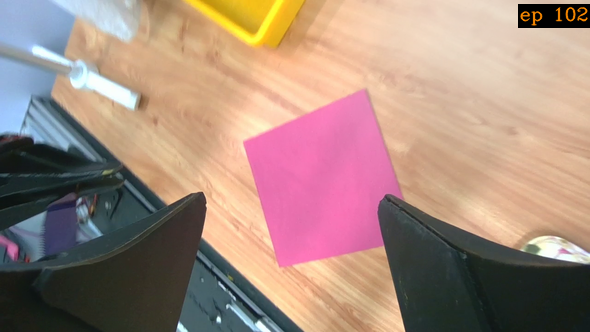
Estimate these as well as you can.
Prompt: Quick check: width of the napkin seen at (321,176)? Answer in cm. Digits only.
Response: 19.9

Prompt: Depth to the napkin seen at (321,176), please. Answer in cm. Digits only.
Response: 41.6

